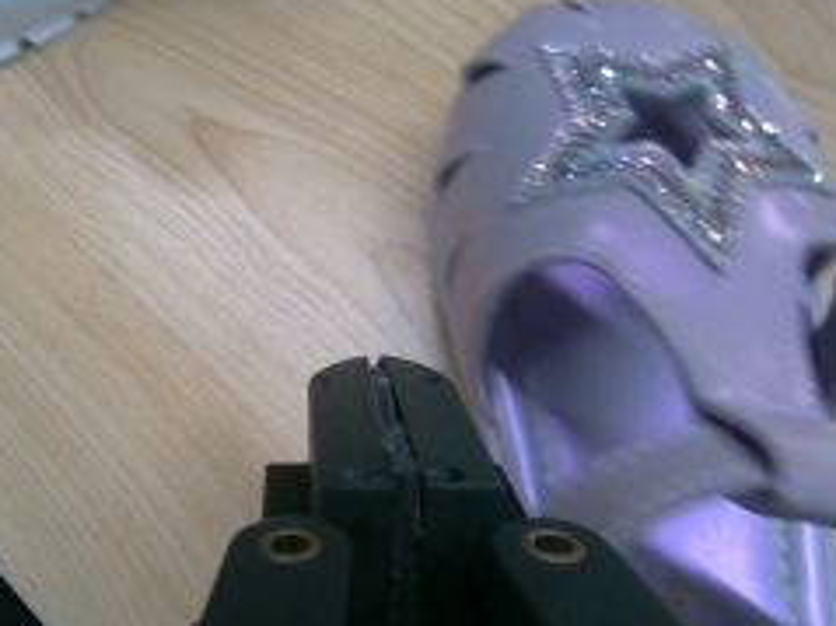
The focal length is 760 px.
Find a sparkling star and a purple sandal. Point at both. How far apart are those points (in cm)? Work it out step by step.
Sparkling star: pixel (662, 138), depth ≈ 11.9 cm
Purple sandal: pixel (641, 232), depth ≈ 11.2 cm
Gap across the image ≈ 1.8 cm
Depth gap = 11.9 − 11.2 = 0.7 cm
Total distance = √(gap across the image² + depth gap²) = √(1.8² + 0.7²) = 1.9 cm
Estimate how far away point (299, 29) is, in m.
0.19
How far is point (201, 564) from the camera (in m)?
0.15
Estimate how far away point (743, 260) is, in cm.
10.8
